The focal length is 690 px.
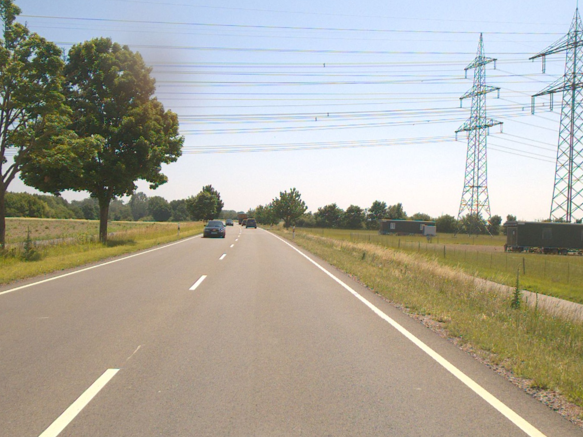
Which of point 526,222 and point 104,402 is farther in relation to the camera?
point 526,222

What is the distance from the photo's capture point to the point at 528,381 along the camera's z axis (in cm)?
694

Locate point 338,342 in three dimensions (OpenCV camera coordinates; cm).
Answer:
(58, 147, 860)

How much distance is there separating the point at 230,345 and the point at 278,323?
6.33 feet

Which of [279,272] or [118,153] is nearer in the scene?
[279,272]

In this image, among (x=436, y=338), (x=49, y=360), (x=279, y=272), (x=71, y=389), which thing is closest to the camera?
(x=71, y=389)

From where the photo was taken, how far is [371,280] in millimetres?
18138

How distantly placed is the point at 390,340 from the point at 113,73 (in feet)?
107

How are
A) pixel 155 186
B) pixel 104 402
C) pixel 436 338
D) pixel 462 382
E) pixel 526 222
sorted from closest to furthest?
1. pixel 104 402
2. pixel 462 382
3. pixel 436 338
4. pixel 155 186
5. pixel 526 222

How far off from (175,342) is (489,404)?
158 inches

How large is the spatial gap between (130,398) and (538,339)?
6429 mm

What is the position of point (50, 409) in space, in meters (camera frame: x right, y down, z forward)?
(-1.92, 1.46, 5.51)

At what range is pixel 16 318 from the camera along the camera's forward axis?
10.3 meters

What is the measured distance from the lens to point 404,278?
19.6 m

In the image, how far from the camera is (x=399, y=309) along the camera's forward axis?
12.2 meters

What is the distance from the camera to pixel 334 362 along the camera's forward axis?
24.8 ft

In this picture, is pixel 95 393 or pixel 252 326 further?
pixel 252 326

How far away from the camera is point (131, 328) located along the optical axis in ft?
31.7

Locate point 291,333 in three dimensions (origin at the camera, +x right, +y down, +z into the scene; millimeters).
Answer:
(-9, 1497, 9485)

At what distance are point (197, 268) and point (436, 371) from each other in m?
14.6

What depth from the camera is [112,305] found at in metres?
12.0

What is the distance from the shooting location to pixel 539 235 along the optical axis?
7733 cm

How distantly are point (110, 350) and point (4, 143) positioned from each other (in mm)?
17564
